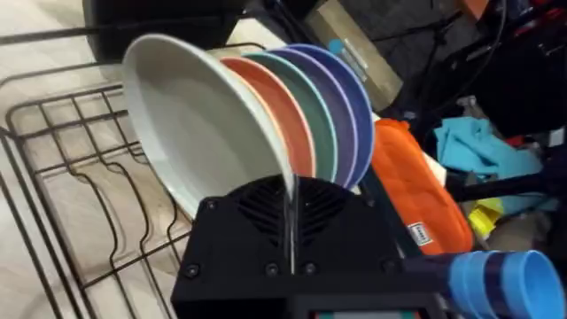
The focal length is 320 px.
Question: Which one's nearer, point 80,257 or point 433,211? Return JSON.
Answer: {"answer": "point 80,257"}

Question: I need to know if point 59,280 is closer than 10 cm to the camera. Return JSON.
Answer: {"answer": false}

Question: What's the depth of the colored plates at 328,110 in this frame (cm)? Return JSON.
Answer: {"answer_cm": 28.0}

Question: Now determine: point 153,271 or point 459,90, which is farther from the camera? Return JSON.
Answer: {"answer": "point 459,90"}

